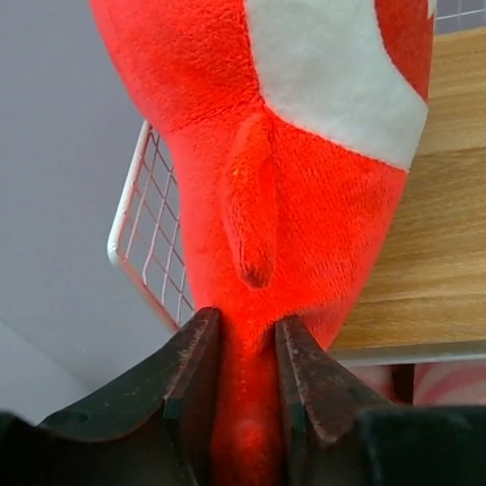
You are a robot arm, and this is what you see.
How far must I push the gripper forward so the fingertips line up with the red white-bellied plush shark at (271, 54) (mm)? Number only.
27
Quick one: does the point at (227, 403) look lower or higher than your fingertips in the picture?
Lower.
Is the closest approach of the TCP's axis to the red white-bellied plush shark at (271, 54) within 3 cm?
No.
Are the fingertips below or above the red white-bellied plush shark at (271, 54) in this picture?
Below.
